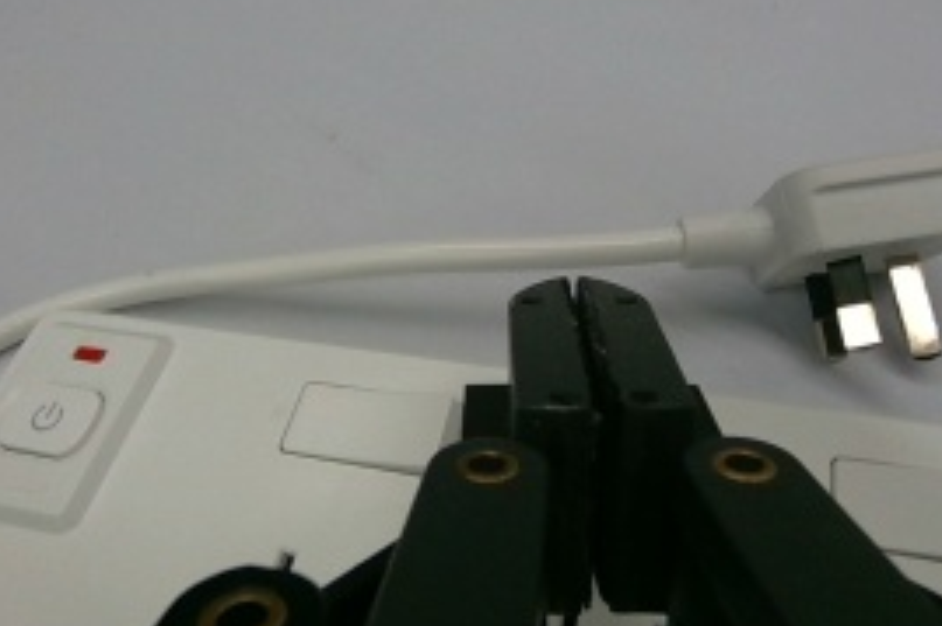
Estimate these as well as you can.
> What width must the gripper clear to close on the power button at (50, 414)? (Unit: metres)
approx. 0.013 metres
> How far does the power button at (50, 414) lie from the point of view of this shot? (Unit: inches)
approx. 5.3 inches
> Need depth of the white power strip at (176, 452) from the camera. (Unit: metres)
approx. 0.128 metres
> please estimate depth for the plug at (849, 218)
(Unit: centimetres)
approx. 13.5 centimetres
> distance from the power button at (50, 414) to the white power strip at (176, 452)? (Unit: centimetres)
approx. 2.6 centimetres
